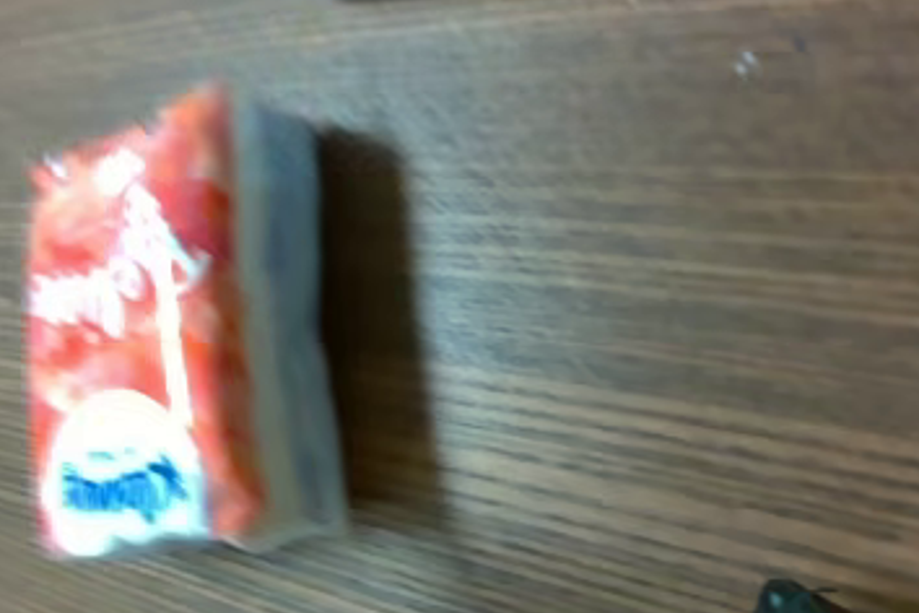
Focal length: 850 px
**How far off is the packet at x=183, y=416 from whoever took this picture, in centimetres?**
12.0 centimetres

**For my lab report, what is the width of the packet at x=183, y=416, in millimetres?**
49 millimetres

